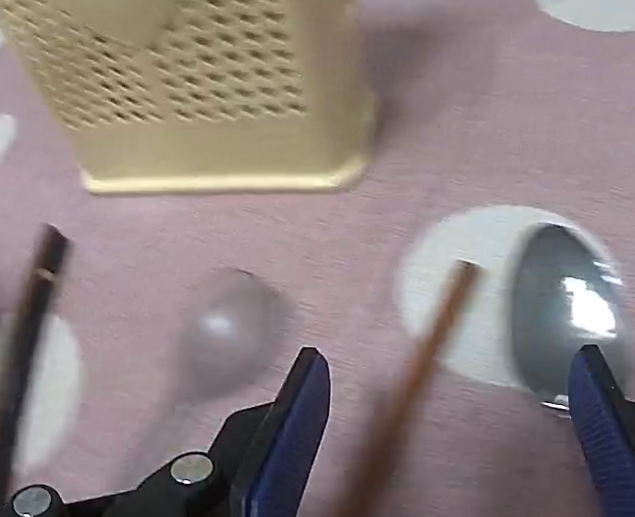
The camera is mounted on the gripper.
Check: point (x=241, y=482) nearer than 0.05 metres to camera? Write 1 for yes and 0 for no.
0
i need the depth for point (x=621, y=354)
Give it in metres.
approximately 0.146 metres
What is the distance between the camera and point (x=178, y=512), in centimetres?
approximately 7.4 centimetres
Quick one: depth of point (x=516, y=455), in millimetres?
approximately 138 millimetres
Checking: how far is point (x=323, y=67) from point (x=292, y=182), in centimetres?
approximately 5.1 centimetres
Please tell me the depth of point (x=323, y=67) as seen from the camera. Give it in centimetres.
approximately 17.7 centimetres
